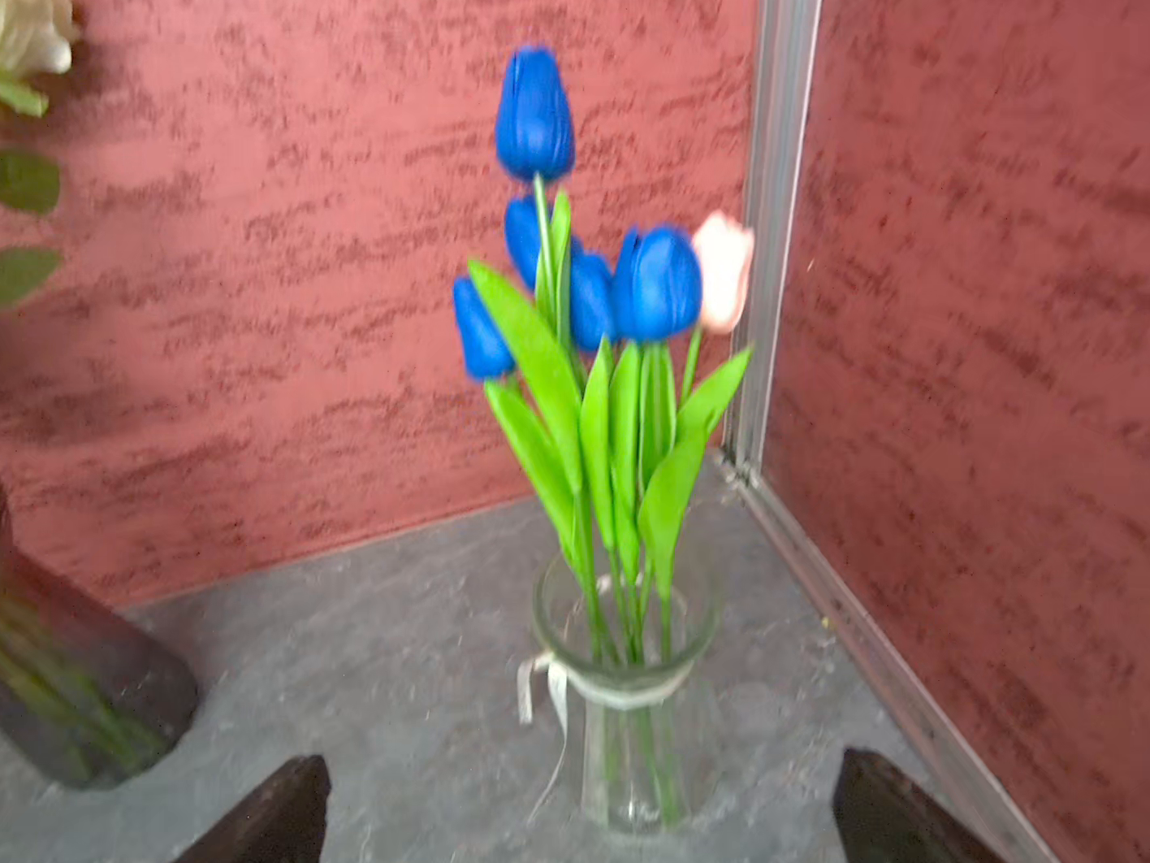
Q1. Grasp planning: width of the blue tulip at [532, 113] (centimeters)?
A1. 2.9 centimeters or so.

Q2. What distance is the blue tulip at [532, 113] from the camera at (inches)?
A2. 8.5 inches from the camera.

